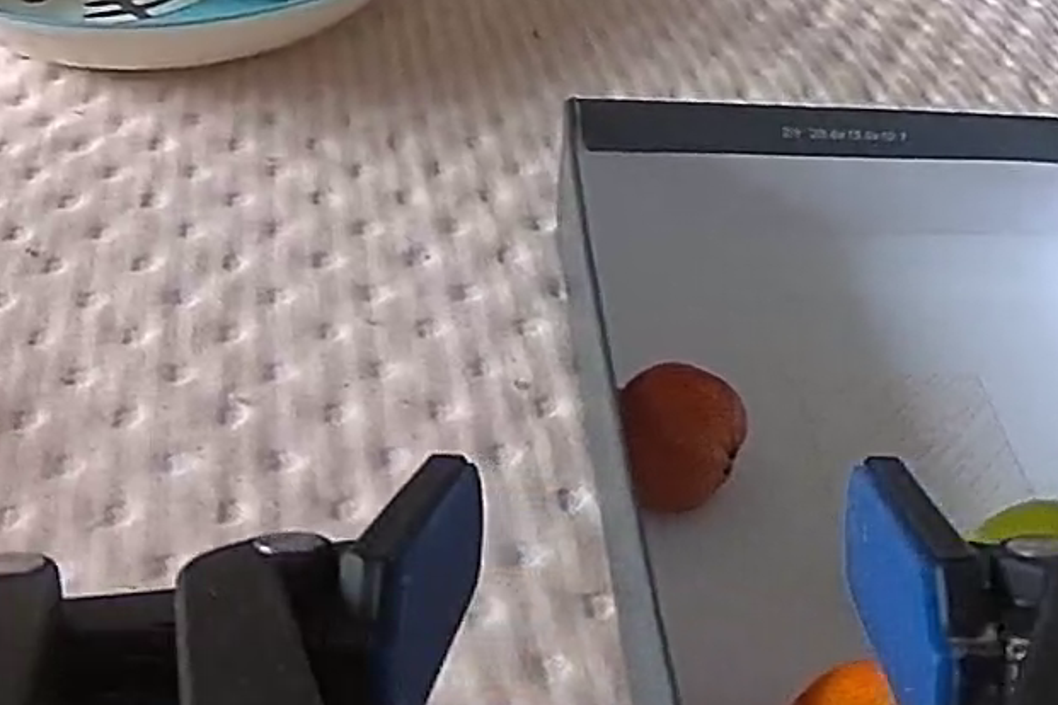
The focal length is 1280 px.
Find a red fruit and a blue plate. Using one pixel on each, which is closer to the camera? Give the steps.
Red fruit: at (684, 424), depth ≈ 26.2 cm
Blue plate: at (162, 31), depth ≈ 36.8 cm
Depths: 26.2 < 36.8
Closer to the camera: red fruit
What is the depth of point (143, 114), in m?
0.38
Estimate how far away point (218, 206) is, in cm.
34.6
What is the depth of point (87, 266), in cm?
31.4
